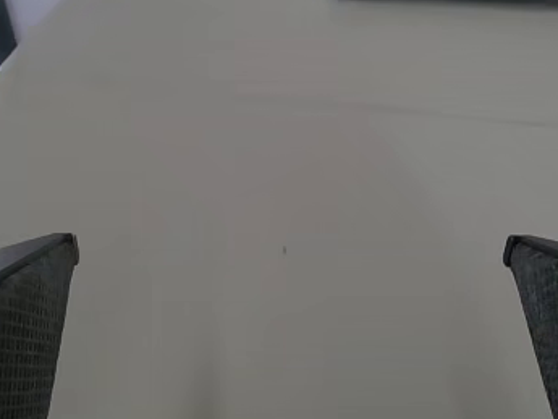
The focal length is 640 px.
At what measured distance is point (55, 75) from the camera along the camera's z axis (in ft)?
1.02

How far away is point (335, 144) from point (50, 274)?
19.1cm

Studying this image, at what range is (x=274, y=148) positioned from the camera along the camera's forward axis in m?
0.27

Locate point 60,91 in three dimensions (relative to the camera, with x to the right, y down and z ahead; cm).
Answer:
(-10.4, -5.7, 29.9)

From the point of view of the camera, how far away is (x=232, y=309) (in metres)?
0.20

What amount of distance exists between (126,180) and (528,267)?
0.18 metres

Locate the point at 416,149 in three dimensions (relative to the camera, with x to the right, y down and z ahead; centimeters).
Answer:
(5.6, -2.5, 26.8)

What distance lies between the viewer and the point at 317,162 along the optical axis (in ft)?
0.85

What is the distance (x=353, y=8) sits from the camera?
379 mm

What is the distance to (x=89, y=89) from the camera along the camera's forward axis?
0.986 ft

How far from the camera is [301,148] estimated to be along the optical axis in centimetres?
26.7

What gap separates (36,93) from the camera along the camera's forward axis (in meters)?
0.30

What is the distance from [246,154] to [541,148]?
0.401ft

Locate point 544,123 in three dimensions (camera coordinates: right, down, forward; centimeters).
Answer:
(11.6, -3.8, 28.7)

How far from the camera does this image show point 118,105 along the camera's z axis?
0.29 meters
